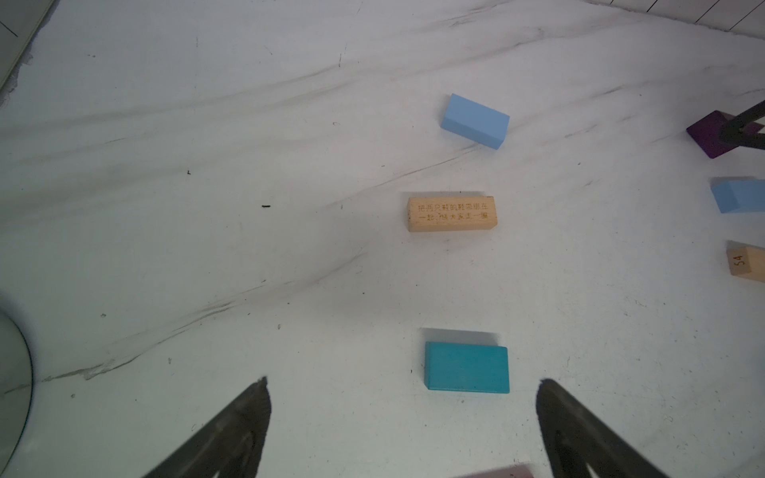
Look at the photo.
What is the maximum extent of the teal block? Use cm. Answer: 6.2 cm, roughly.
